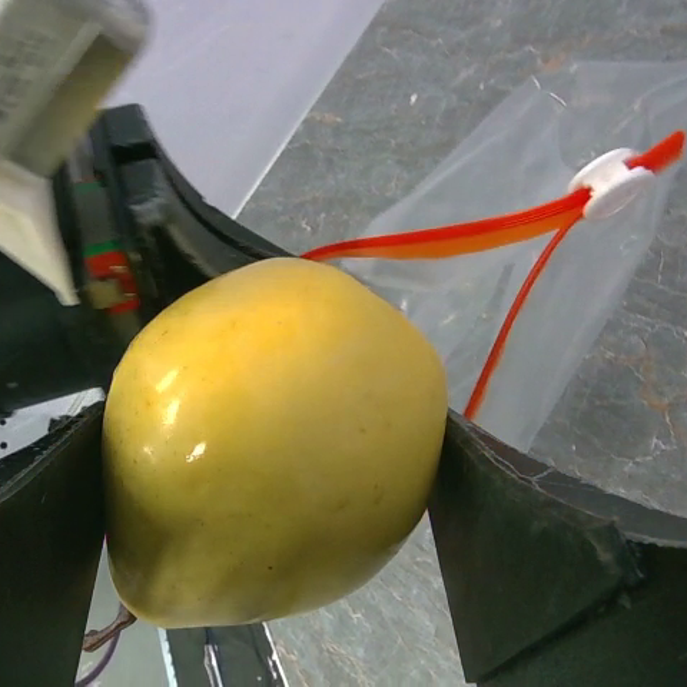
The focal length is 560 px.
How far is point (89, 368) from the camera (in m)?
0.157
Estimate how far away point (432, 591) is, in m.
0.330
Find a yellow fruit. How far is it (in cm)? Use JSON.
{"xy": [276, 430], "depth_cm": 10.3}
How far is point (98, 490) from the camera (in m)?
0.126
